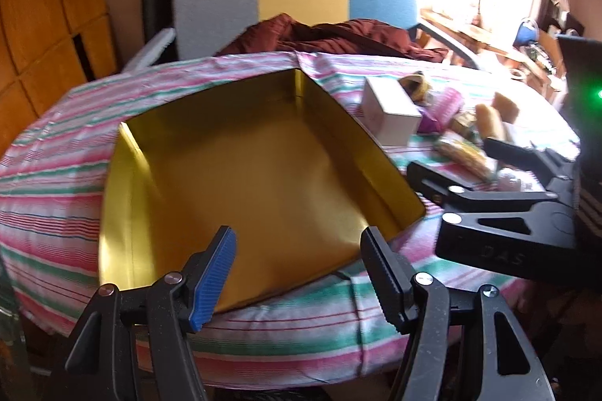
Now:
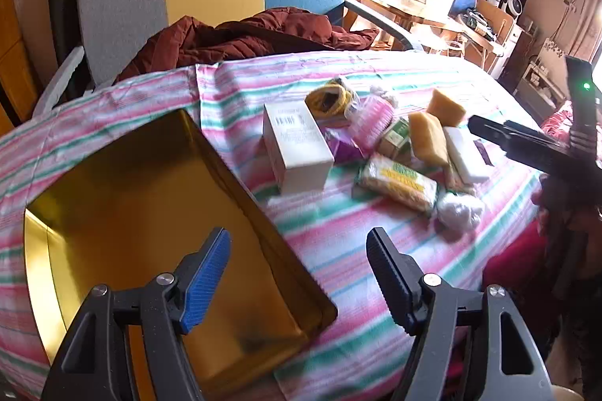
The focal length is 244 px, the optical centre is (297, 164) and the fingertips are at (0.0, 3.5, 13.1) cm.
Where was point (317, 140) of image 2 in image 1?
[408, 103]
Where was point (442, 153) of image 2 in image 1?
[500, 136]
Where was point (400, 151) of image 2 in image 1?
[467, 133]
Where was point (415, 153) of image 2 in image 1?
[480, 134]
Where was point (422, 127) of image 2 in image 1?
[485, 114]
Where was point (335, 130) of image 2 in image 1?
[418, 106]
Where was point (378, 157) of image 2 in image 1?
[450, 132]
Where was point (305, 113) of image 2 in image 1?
[398, 86]
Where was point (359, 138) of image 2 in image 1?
[436, 115]
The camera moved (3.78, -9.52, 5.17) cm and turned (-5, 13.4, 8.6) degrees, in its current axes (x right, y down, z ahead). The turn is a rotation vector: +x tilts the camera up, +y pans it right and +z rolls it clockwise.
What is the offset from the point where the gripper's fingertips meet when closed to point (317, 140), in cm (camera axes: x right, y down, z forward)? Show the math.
Same point in image 1: (408, 103)
Lens distortion: too large to triangulate
Estimated depth ≈ 24.7 cm
Right of the camera = (x − centre x) × depth ÷ focal length = (317 − 297) × 24.7 ÷ 244 = 2.0 cm
Down from the camera = (y − centre y) × depth ÷ focal length = (140 − 164) × 24.7 ÷ 244 = -2.4 cm
Offset = (right, down, depth) − fingertips = (2.0, -2.4, 24.7) − (0.0, 3.5, 13.1) = (2.0, -5.9, 11.6) cm
Would the fingertips close on that exact spot? no
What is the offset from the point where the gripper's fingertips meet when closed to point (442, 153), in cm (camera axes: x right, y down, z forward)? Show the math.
Same point in image 1: (500, 136)
Lens distortion: too large to triangulate
Estimated depth ≈ 28.2 cm
Right of the camera ≈ 19.1 cm
Down from the camera ≈ -1.6 cm
Offset = (right, down, depth) − fingertips = (19.1, -1.6, 28.2) − (0.0, 3.5, 13.1) = (19.1, -5.1, 15.1) cm
Would the fingertips close on that exact spot? no
